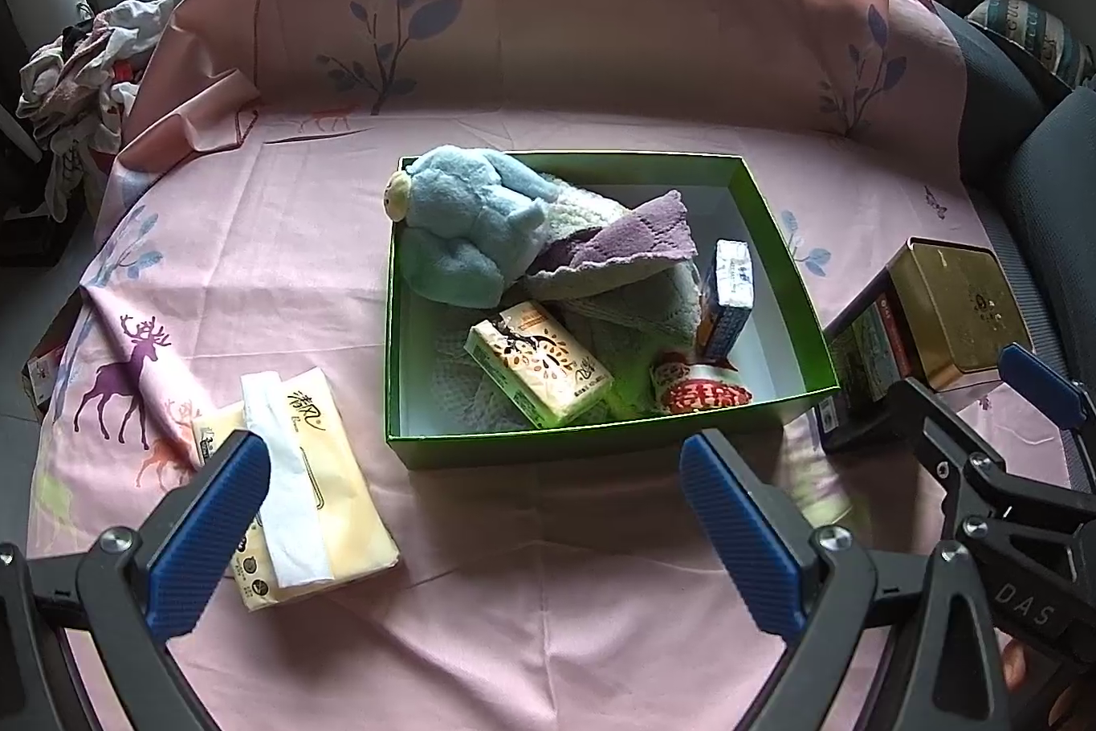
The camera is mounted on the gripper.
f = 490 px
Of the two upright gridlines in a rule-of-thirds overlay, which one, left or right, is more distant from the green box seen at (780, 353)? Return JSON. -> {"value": "left"}
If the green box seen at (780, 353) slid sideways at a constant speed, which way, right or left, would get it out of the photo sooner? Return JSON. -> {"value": "right"}
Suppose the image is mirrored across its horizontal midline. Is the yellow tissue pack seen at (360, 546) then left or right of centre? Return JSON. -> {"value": "left"}
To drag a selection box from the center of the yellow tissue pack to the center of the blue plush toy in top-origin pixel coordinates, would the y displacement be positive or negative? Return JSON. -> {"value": "negative"}
